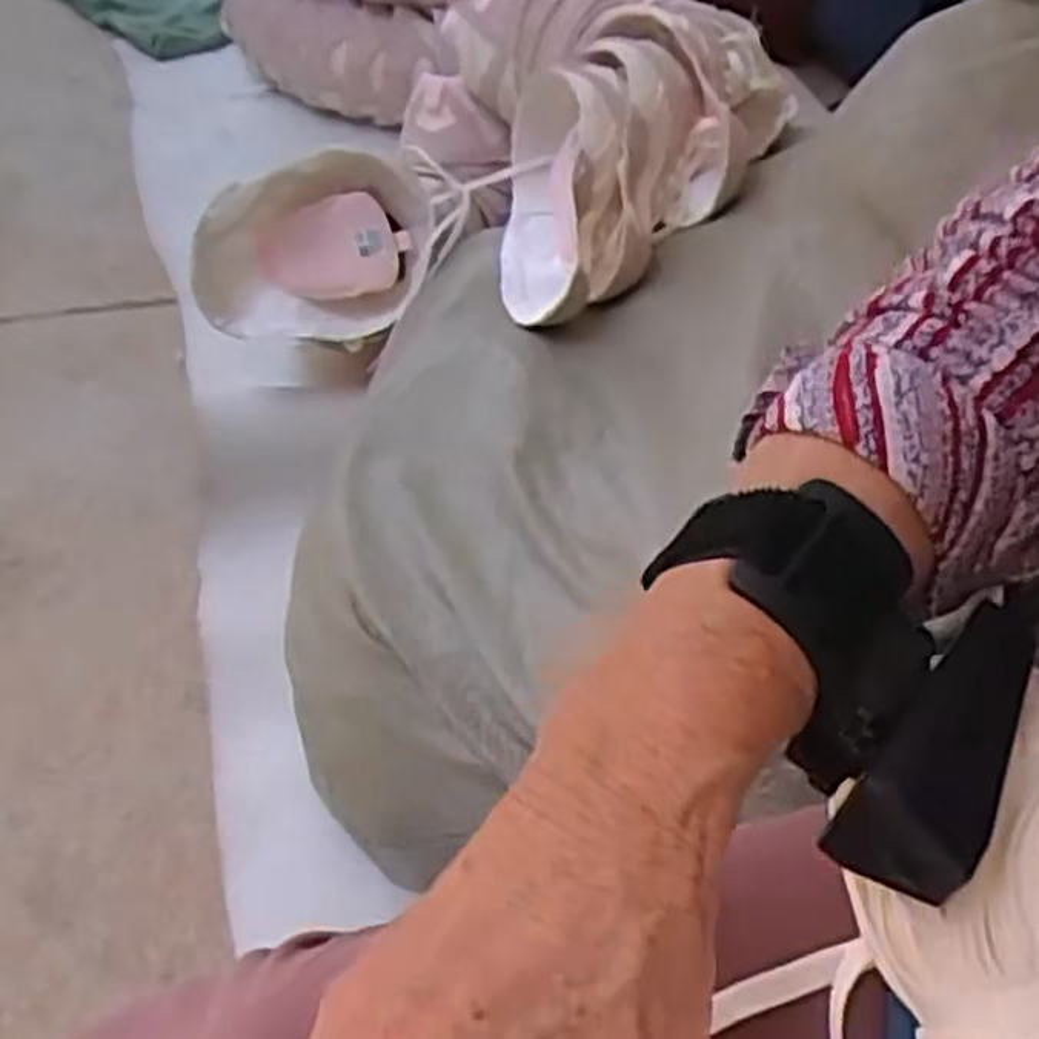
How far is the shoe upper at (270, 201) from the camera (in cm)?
88.6
